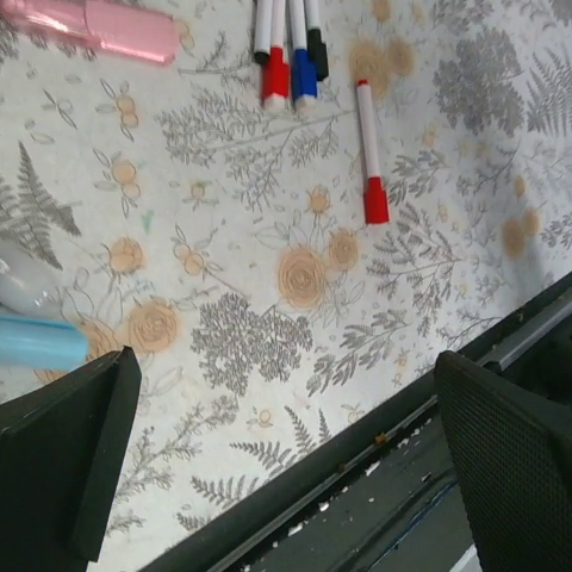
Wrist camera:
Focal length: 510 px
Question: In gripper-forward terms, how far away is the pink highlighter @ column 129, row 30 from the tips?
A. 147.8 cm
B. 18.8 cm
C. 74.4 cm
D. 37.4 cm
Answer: B

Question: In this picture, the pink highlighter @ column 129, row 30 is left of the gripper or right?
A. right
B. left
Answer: B

